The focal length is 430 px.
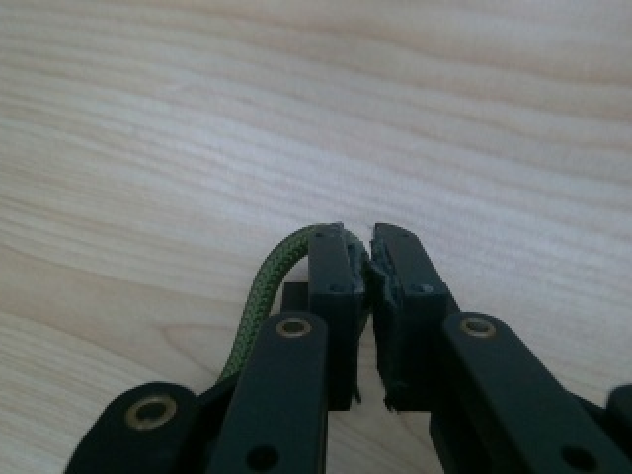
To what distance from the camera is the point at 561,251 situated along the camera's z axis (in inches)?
4.83

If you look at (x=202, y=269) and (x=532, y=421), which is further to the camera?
(x=202, y=269)

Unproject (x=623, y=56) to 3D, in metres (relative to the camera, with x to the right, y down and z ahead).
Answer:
(0.097, -0.057, 0.132)

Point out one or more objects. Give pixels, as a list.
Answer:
- green cord (263, 291)

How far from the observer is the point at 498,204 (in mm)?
128

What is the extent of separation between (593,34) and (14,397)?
0.22m

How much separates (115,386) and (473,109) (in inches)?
5.58

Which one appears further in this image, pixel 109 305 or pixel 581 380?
pixel 109 305

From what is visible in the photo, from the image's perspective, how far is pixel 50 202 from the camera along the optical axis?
15.0 cm

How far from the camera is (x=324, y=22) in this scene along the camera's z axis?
150 mm

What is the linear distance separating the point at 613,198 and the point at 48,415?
184 mm

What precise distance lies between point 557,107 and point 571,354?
7.5 centimetres

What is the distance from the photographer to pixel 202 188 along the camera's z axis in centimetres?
14.3

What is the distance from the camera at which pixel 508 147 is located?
5.17 inches

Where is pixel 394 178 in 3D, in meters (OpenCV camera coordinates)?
(0.025, -0.018, 0.135)

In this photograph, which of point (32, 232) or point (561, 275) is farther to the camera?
point (32, 232)

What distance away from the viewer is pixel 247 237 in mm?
137

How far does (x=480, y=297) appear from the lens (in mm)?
123
